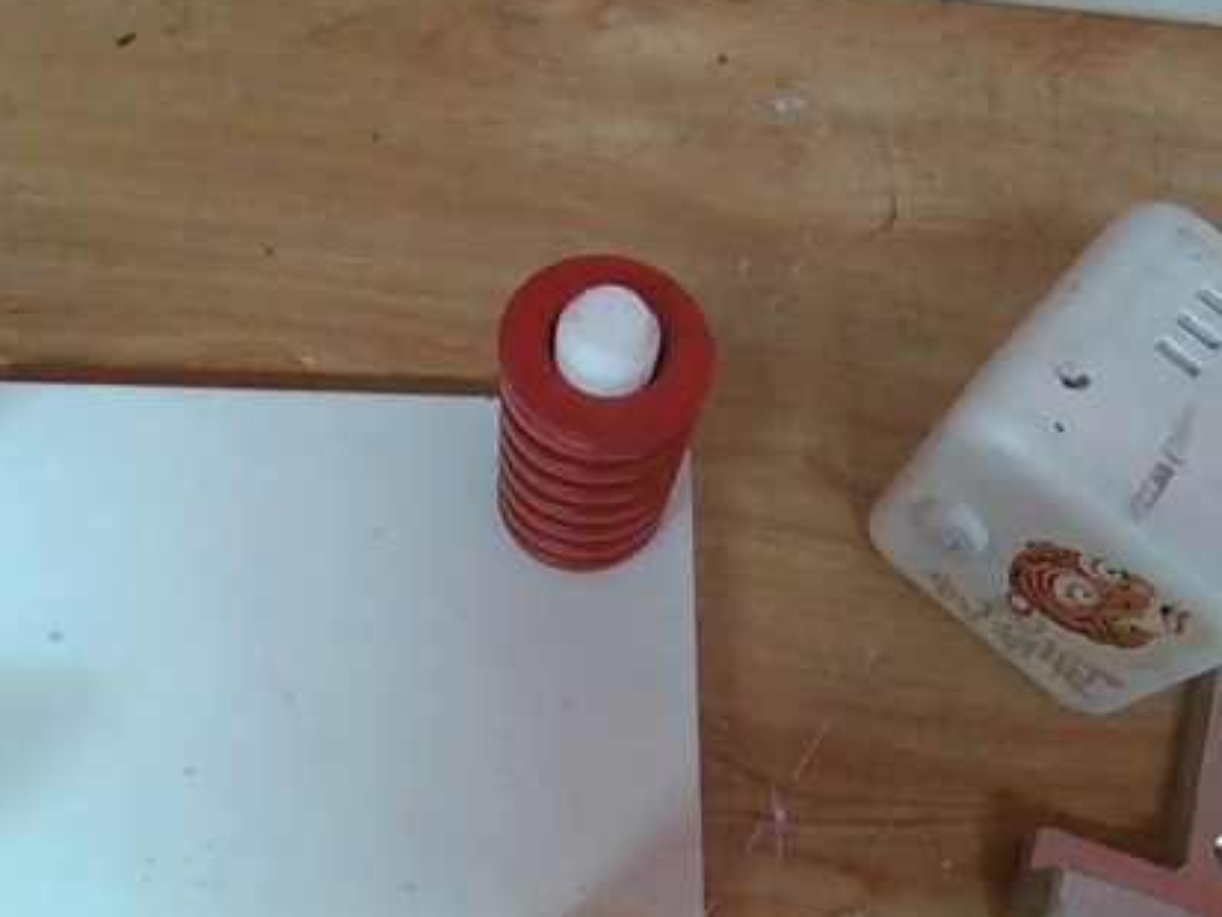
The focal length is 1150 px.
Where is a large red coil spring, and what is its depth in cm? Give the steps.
Position in the image: (587, 462)
Endpoints: (502, 411), (698, 414)
Span in the image = √((698 - 502)² + (414 - 411)²) = 196 px
Physical span ≈ 2.7 cm
Depth = focal length × physical span / span in the image = 1150 × 2.7 / 196 = 15.8 cm
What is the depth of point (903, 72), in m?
0.259
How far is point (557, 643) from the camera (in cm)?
19.5
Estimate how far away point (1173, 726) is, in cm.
21.5
